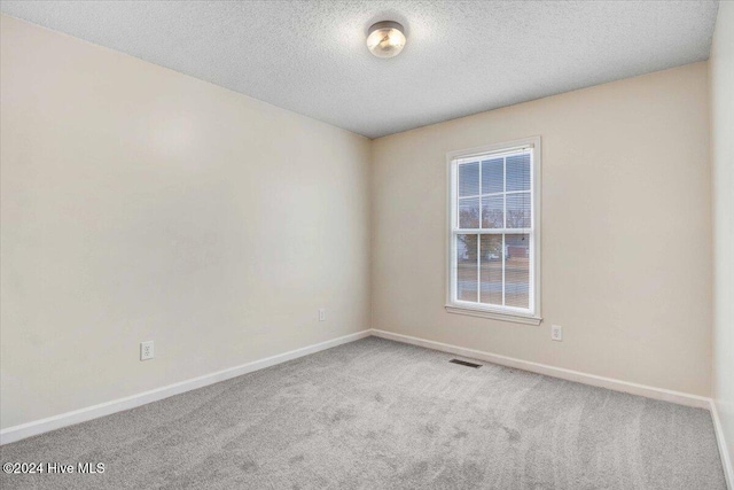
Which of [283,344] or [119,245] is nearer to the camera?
[119,245]

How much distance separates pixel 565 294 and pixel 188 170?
331cm

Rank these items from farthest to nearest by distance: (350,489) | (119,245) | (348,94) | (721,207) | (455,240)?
(455,240)
(348,94)
(119,245)
(721,207)
(350,489)

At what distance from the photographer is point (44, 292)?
7.41ft

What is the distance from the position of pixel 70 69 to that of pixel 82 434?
228 cm

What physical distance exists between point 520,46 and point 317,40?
4.40 feet

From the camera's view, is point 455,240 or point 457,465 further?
point 455,240

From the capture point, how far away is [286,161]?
3.67 m

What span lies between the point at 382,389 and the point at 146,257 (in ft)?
6.70

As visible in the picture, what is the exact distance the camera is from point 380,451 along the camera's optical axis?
206cm

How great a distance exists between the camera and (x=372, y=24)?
2.20 m

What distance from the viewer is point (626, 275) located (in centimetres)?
290

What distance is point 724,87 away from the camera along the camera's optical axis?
6.26ft

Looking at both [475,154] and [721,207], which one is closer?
[721,207]

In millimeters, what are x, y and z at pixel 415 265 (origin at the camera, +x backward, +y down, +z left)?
(-4246, 238, -561)

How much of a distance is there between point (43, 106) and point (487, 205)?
356cm

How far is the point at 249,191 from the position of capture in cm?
335

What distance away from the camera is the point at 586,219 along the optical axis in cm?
308

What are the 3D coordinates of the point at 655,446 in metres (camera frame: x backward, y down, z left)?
(-2.11, 1.16, -1.65)

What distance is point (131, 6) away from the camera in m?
2.07

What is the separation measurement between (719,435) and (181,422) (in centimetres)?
326

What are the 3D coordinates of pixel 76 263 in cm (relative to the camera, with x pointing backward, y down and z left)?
(-238, 12, 187)

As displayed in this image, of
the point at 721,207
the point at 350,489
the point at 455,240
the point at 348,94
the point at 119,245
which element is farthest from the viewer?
the point at 455,240
